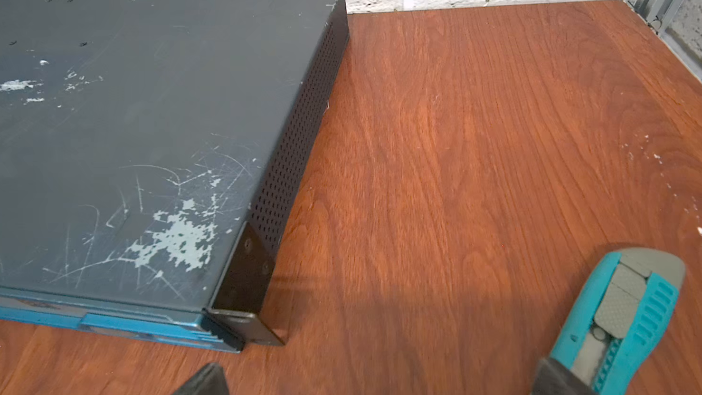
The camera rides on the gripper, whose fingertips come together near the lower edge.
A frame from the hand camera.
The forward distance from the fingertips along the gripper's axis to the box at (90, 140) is 12.5 centimeters.
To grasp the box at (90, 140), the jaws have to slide left.
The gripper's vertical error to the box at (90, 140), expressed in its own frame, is 3.1 centimeters up.
